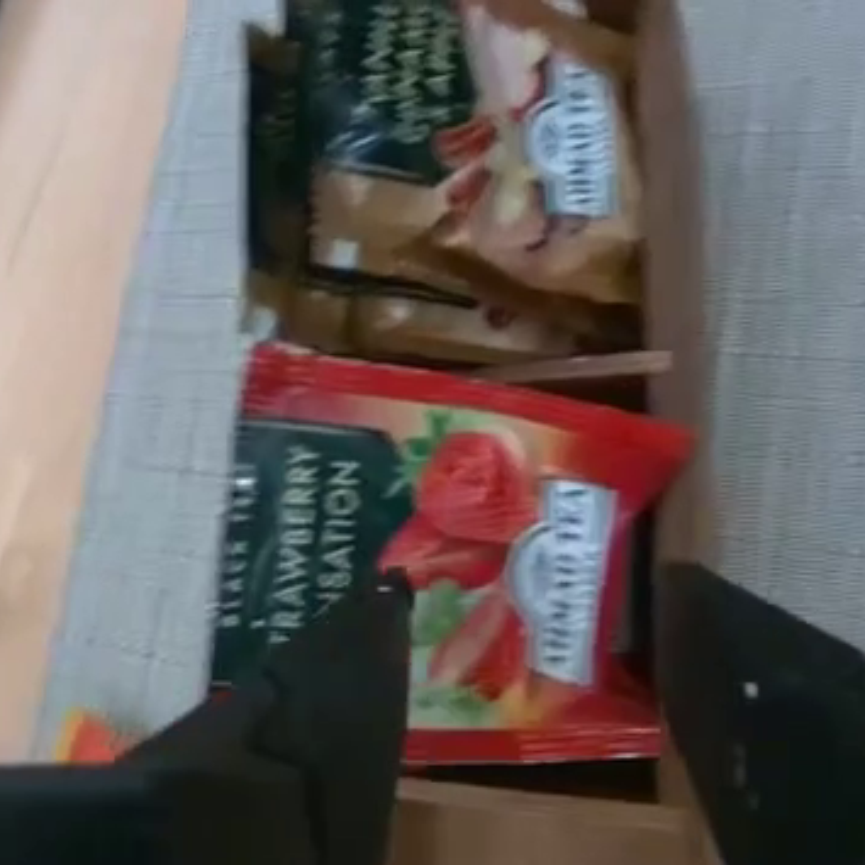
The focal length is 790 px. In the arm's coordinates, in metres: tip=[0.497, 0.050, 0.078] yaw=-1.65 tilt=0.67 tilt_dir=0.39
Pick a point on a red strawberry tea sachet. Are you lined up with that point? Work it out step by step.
Red strawberry tea sachet: at (473, 573)
Spot straight below the gripper: (554, 591)
Error right in the image ≈ -0.012 m
Error up in the image ≈ 0.003 m
Image right, in the arm's axes = (cos(yaw), sin(yaw)) = (cos(-1.65), sin(-1.65)) = (-0.079, -0.997)
Image up, in the arm's axes = (-sin(yaw), cos(yaw)) = (0.997, -0.079)
Move = error right · image right + error up · image up = -0.012 · (-0.079, -0.997) + 0.003 · (0.997, -0.079) = (0.004, 0.012) m
Target = tip + move = (0.497, 0.050) + (0.004, 0.012) = (0.501, 0.062) m
Length of the move = √(0.004² + 0.012²) = 0.013 m
Lined up (within 0.02 m)? 0.013 < 0.02, so yes
